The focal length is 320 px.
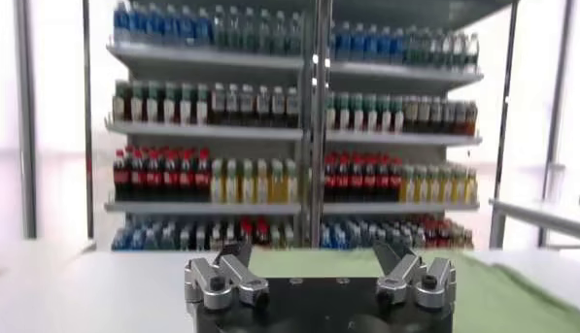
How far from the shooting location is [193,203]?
1.476m

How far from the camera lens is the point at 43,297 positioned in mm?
507

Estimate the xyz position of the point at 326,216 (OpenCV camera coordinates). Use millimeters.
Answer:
(211, 282, 1823)

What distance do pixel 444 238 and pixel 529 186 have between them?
4.289ft

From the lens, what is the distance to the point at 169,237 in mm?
1469

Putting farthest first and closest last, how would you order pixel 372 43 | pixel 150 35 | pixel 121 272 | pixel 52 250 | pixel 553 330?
pixel 372 43, pixel 150 35, pixel 52 250, pixel 121 272, pixel 553 330

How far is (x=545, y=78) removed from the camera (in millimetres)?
2335

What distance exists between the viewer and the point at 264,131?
59.12 inches

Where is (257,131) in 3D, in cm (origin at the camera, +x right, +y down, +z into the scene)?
(-14.8, -16.2, 149.5)

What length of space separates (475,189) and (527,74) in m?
1.243

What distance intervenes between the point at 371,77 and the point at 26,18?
2.046 meters

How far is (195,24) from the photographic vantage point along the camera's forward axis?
148.0cm

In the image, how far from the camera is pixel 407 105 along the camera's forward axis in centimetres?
164.3

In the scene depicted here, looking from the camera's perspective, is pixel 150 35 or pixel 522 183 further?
pixel 522 183

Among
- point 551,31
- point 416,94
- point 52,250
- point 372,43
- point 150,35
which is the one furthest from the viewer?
point 551,31

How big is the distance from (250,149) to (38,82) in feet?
4.565

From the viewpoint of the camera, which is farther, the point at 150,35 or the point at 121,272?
the point at 150,35

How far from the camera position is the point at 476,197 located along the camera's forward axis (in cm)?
170.5

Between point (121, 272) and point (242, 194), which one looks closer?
point (121, 272)

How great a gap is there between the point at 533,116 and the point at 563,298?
2.311 m

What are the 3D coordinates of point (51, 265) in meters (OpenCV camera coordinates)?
(-0.463, 0.192, 0.620)

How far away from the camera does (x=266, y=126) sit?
1.568 meters

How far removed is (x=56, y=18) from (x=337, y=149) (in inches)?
73.61
